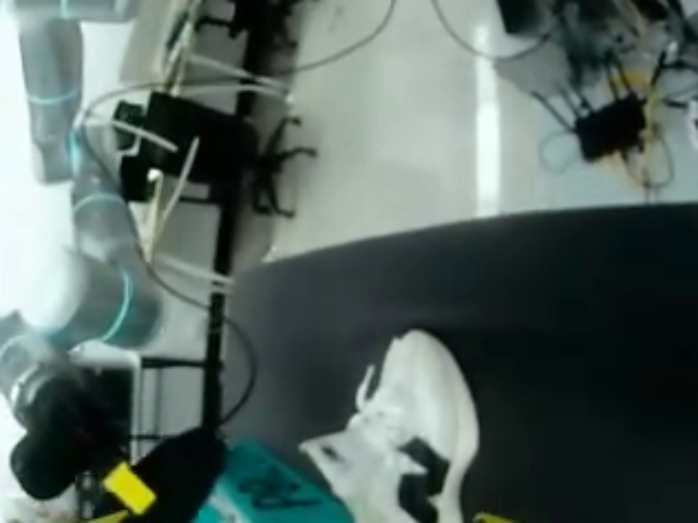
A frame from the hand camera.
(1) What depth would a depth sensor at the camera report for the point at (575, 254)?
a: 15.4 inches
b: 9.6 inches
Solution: a: 15.4 inches
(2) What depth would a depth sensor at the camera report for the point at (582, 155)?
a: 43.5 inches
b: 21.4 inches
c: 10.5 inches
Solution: a: 43.5 inches
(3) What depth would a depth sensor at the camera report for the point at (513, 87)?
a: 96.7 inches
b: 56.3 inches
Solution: b: 56.3 inches
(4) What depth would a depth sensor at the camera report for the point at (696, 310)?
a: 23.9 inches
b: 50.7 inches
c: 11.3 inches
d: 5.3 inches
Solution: c: 11.3 inches
